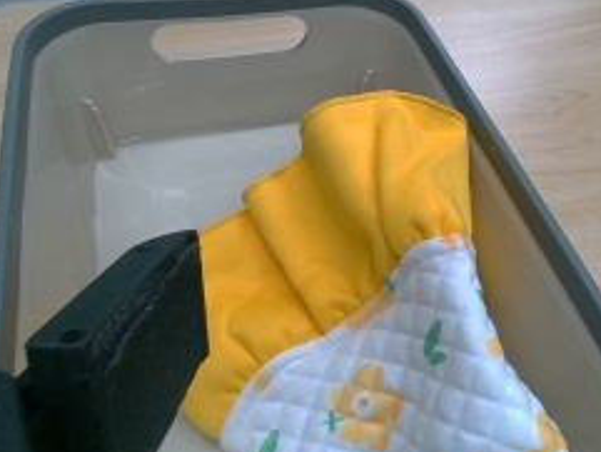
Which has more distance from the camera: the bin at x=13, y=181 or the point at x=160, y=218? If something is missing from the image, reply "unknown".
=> point at x=160, y=218
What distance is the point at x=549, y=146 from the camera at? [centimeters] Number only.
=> 35.1
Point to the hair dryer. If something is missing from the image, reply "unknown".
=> unknown
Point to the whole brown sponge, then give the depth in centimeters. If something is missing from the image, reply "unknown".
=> unknown
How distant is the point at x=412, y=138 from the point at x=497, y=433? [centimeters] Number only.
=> 11.5
